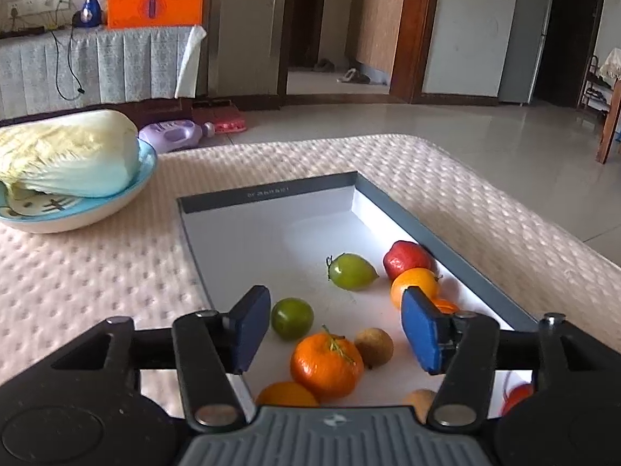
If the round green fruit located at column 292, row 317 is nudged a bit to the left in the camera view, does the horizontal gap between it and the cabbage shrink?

Yes

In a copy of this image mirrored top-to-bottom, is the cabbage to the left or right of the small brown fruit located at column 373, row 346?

Left

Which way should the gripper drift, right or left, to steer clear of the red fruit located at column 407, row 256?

Left

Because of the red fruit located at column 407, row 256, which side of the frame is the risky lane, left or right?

Right

